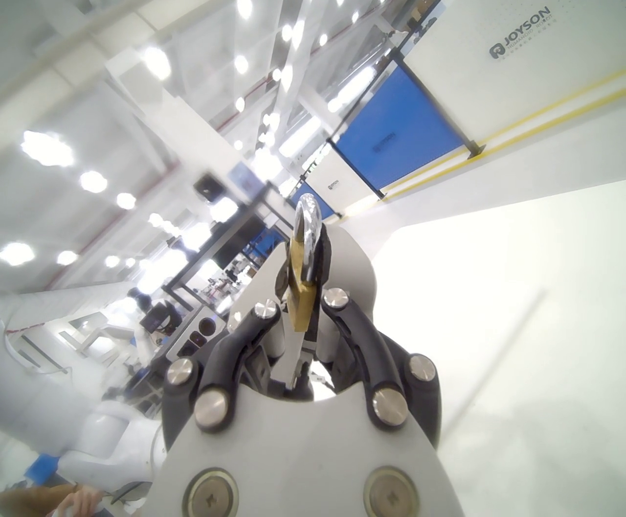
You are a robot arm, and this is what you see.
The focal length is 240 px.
<question>Which is nearest the camera out of the brass lock at (x=299, y=294) and pixel (x=408, y=121)?</question>
<answer>The brass lock at (x=299, y=294).</answer>
<question>If I drew a straight line from pixel (x=387, y=67) to the brass lock at (x=299, y=294), how long would it be, in meters?</question>
<answer>2.59 metres.</answer>
<question>I wonder if pixel (x=387, y=67) is further away from the camera than pixel (x=239, y=29). True or false?</question>
<answer>False.</answer>
